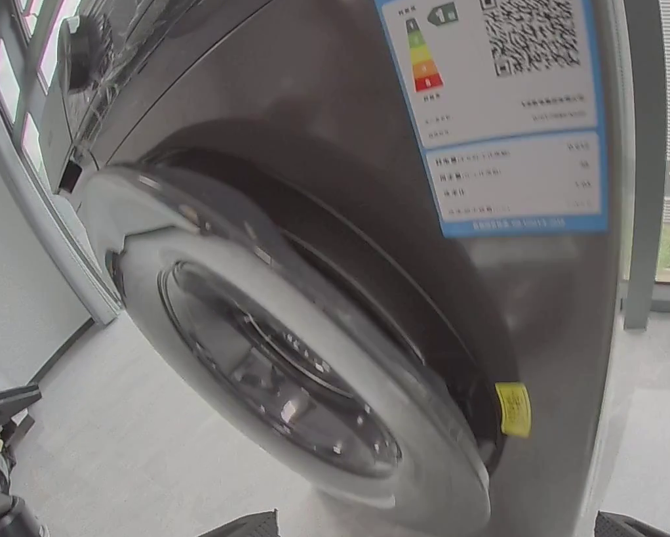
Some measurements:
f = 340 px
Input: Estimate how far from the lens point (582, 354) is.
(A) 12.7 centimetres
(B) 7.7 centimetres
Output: A
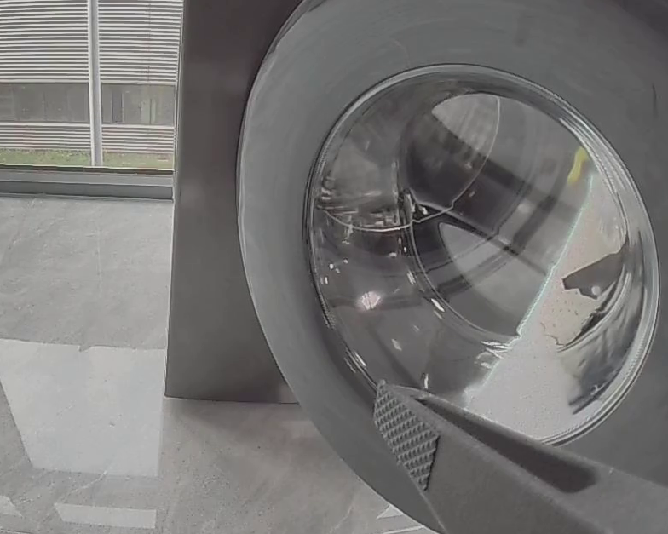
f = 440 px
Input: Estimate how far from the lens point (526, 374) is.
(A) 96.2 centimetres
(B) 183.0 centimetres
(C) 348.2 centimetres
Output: A
